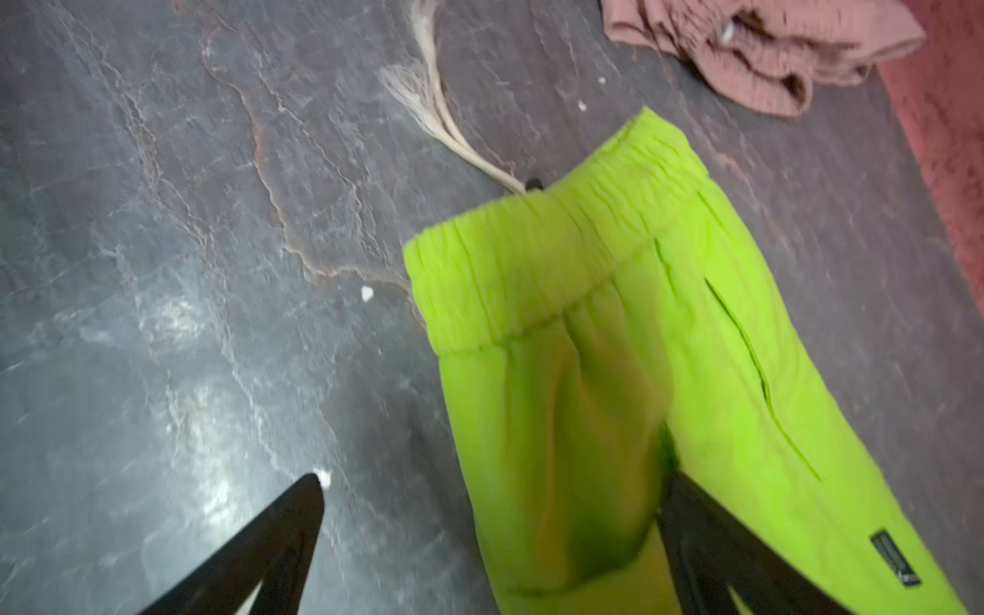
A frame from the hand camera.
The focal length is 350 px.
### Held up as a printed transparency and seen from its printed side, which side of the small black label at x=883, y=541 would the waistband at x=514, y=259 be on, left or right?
left

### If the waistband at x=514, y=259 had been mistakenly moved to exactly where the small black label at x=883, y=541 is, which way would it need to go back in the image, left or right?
left

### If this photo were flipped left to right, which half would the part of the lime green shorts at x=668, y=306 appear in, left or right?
left

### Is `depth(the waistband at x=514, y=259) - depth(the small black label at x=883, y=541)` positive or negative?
negative

